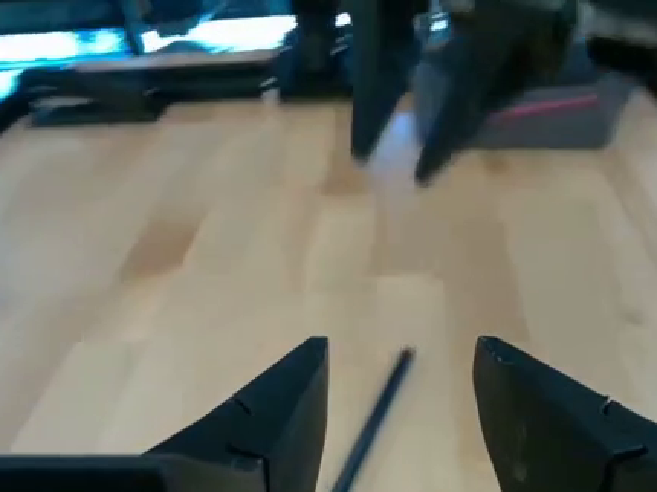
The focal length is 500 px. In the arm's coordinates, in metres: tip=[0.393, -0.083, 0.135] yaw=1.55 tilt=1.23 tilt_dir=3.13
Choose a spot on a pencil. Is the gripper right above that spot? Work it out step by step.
Pencil: pixel (376, 413)
Spot straight below the gripper: below the picture
Offset right in the picture: about -0.006 m
Offset up in the picture: about 0.085 m
Picture right, in the arm's axes = (cos(yaw), sin(yaw)) = (cos(1.55), sin(1.55)) = (0.021, 1.000)
Picture up, in the arm's axes = (-sin(yaw), cos(yaw)) = (-1.000, 0.021)
Move = offset right * picture right + offset up * picture up = -0.006 * (0.021, 1.000) + 0.085 * (-1.000, 0.021) = (-0.085, -0.004) m
New position = tip + move = (0.393, -0.083) + (-0.085, -0.004) = (0.308, -0.087) m
Distance to move = sqrt((-0.085)^2 + (-0.004)^2) = 0.085 m
Lined up (within 0.02 m)? 0.085 >= 0.02, so no
